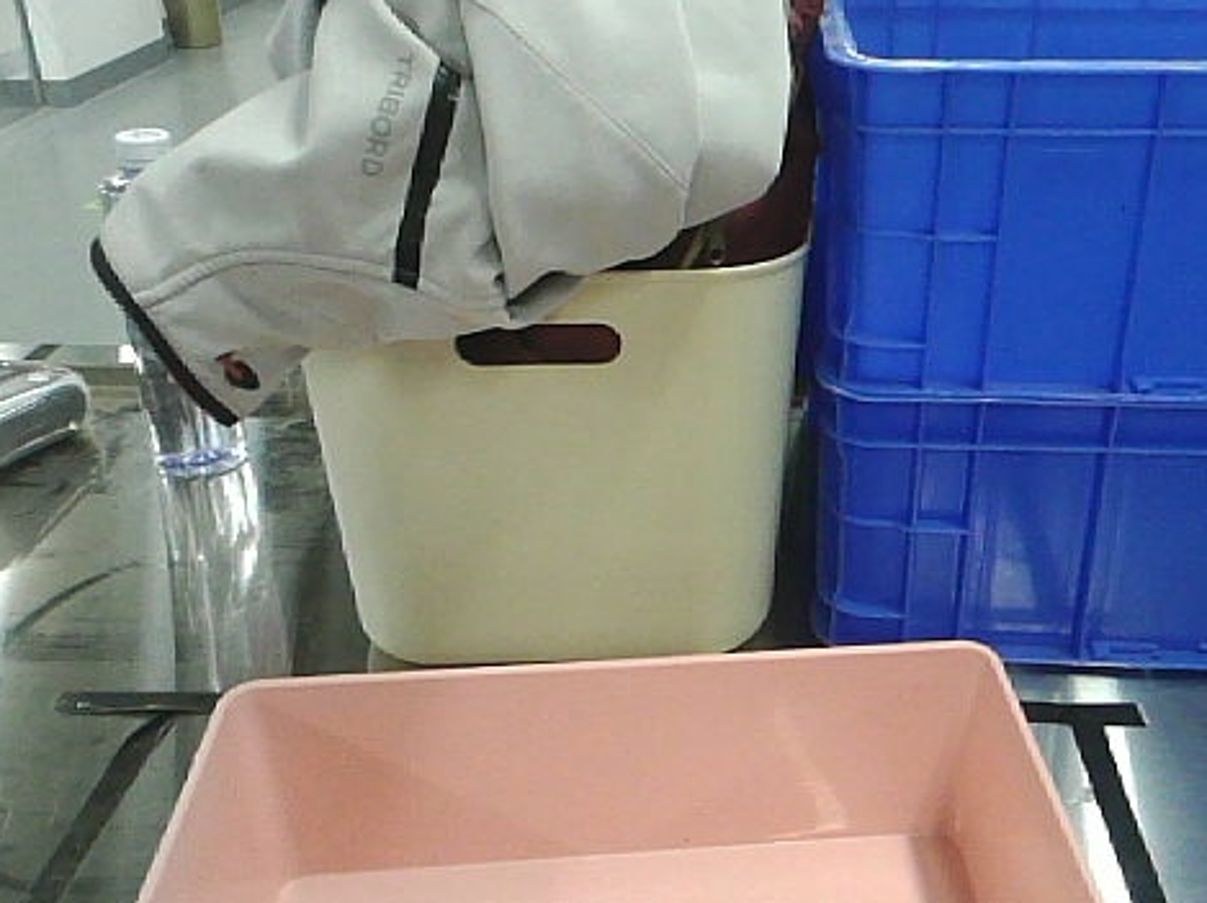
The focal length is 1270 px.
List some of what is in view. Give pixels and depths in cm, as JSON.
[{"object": "pink plastic bin", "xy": [876, 834], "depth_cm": 57.4}, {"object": "cream plastic basket", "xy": [600, 472], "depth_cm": 62.6}, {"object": "grey jacket", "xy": [510, 60], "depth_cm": 45.9}, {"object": "clear water bottle", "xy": [196, 441], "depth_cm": 86.7}]
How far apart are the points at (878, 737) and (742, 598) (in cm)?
14.1
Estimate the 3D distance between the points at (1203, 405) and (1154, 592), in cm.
11.7
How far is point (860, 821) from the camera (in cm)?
57.2
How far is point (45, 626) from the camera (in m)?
0.729
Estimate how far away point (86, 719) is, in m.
0.656
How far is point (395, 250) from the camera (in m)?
0.477
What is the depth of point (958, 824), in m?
0.572
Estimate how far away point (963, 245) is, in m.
0.584
